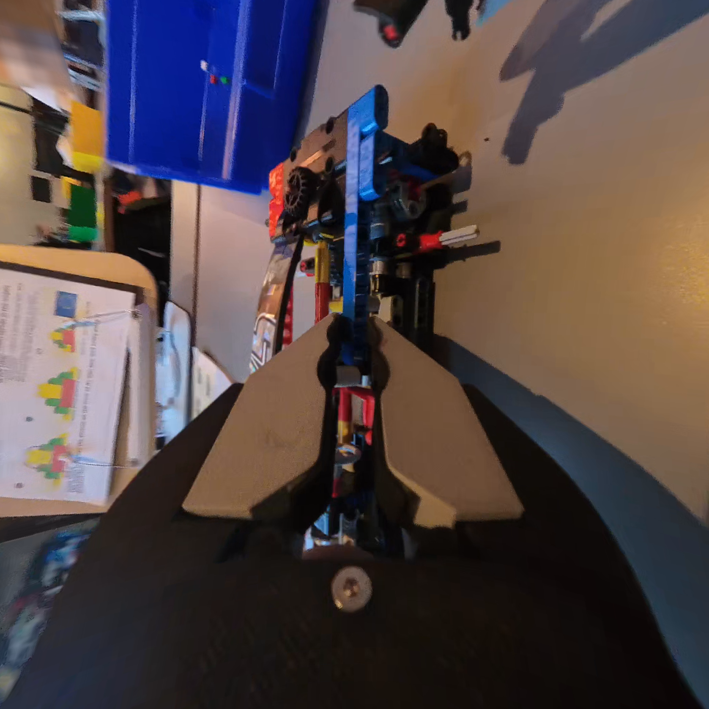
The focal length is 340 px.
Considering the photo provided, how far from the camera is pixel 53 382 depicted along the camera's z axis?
1.414 feet

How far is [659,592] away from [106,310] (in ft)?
1.753

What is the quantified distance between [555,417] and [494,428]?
5.7 cm

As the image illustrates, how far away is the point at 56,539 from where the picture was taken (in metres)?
0.476

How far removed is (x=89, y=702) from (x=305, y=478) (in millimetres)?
39

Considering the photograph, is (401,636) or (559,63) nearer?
(401,636)

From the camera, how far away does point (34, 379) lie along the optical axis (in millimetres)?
427

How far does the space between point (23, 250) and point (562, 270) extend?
1.863 feet

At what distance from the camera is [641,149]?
3.97 inches

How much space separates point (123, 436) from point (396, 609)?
0.508 m

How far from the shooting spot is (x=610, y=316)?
0.356ft

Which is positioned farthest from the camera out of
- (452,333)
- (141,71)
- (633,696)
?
(141,71)

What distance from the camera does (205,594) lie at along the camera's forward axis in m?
0.050

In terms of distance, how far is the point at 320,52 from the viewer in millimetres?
229

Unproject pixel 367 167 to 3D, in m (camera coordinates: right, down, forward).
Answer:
(0.005, -0.065, 0.119)

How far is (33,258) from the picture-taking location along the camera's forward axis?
0.418 metres

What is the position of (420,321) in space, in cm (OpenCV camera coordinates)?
(3.1, -1.5, 15.8)

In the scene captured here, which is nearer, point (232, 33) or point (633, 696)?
point (633, 696)

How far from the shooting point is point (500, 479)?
70 millimetres

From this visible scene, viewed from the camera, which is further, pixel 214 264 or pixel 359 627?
pixel 214 264

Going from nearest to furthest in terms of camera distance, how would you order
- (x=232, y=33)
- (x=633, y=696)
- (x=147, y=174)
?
(x=633, y=696) → (x=147, y=174) → (x=232, y=33)

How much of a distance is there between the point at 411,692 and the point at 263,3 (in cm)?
30.4

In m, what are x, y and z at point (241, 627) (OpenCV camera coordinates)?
(-0.015, 0.037, 0.046)
